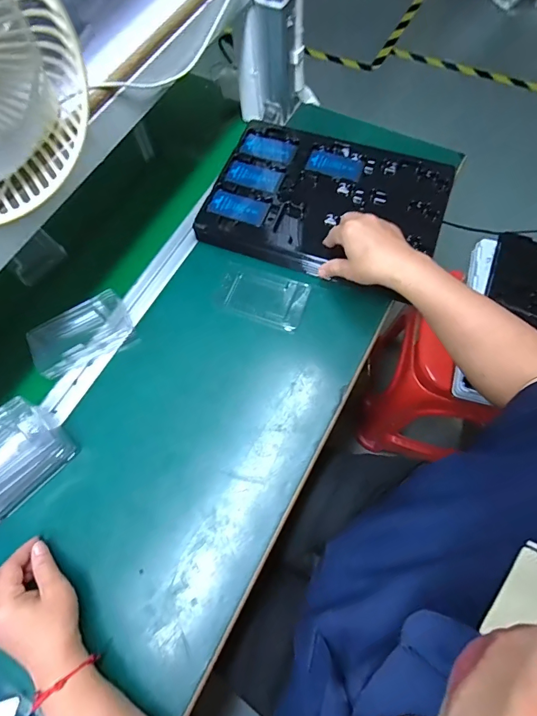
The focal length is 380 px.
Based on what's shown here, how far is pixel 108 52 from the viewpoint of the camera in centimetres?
39.6

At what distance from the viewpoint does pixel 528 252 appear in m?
0.703

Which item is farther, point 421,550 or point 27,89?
point 27,89

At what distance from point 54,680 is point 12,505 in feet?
0.595

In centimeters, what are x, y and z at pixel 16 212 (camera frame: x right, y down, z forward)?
(-20.7, -11.9, 31.5)

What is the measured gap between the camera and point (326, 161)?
589 mm

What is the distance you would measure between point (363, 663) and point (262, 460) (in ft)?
0.827

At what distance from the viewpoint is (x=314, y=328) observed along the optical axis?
0.526 metres

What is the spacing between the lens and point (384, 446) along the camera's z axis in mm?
1105

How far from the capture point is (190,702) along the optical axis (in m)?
0.377

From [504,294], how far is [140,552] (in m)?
0.705

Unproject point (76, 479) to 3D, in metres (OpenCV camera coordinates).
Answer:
(-0.232, 0.147, 0.462)

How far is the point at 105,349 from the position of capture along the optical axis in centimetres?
52.6

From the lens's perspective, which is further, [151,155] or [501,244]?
[151,155]

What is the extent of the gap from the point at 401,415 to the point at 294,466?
55.2cm

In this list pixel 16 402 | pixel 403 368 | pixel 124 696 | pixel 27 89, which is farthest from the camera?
pixel 403 368

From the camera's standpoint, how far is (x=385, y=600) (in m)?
0.237

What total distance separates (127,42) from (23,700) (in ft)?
2.217

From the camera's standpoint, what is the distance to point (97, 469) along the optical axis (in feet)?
1.538

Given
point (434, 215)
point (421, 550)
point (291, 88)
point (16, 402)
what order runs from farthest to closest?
point (291, 88), point (434, 215), point (16, 402), point (421, 550)

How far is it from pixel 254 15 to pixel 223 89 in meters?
0.167

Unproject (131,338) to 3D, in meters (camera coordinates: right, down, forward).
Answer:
(-0.186, -0.026, 0.521)

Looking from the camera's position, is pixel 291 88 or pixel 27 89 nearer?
pixel 27 89
